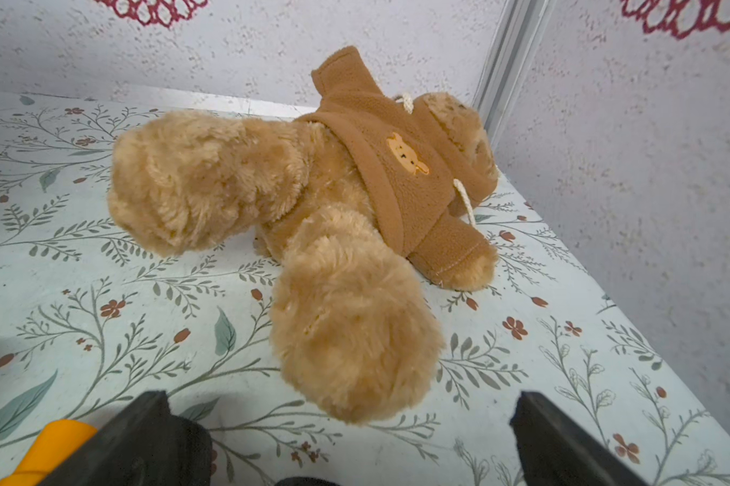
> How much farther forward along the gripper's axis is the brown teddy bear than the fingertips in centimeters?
14.9 cm
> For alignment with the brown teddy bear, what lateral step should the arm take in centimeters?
Right by 0.4 cm
